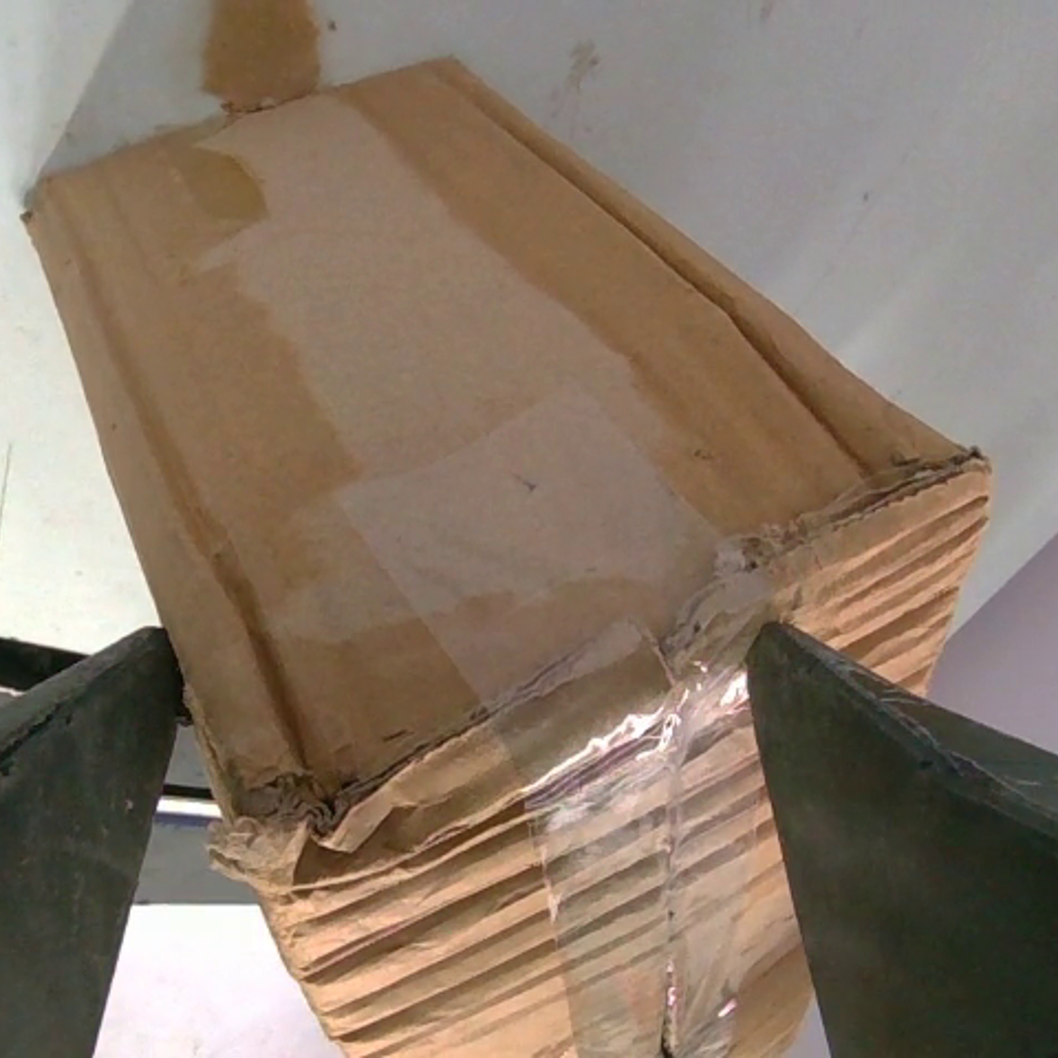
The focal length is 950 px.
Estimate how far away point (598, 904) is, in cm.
15.8
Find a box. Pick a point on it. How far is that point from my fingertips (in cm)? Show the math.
Where the fingertips would meet: at (460, 644), depth ≈ 14.9 cm
Box: at (499, 461), depth ≈ 15.8 cm
Forward = object depth - fingertip depth = 15.8 - 14.9 = 0.9 cm
Right of the fingertips ≈ 0.6 cm
Down from the fingertips ≈ -2.9 cm
Straight-line distance = √(forward² + right² + down²) = √(0.9² + 0.6² + (-2.9)²) = 3.1 cm
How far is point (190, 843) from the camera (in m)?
0.445
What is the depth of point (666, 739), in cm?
13.9
